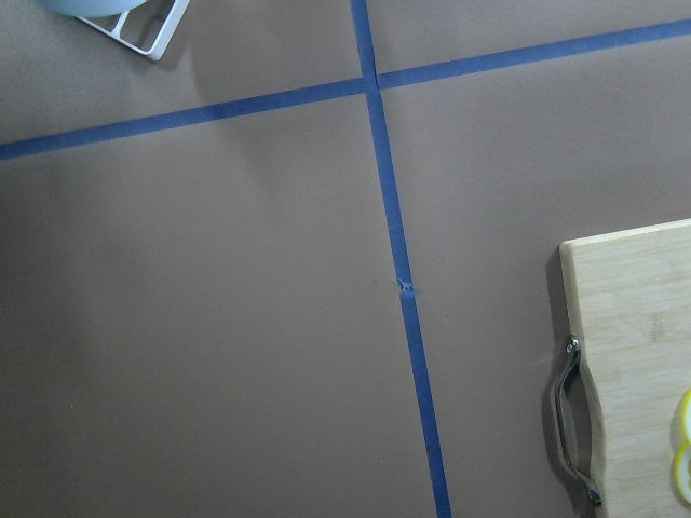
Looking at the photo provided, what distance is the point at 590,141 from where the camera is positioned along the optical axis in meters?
0.329

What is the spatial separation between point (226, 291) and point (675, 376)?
301 millimetres

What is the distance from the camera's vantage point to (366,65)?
0.325 m

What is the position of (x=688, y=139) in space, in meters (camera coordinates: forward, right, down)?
(0.328, 0.226, -0.080)

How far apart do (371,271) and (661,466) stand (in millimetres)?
233

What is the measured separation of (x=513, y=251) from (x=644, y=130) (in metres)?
0.116

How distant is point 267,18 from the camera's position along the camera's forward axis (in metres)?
0.323

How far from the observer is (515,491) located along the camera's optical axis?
350 millimetres

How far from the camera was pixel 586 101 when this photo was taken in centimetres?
32.7

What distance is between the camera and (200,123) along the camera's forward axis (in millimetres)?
329

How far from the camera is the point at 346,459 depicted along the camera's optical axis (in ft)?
1.145

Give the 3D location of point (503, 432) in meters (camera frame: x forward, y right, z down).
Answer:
(0.347, 0.109, 0.118)

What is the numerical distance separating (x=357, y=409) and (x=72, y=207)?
0.236 metres

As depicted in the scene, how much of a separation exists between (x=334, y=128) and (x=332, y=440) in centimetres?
21.3

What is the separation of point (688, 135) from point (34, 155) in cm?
43.2

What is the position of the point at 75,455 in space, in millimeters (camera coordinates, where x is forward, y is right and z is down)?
(349, -189, 136)

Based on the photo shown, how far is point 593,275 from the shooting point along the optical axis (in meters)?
0.321

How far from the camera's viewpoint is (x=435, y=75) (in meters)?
0.326
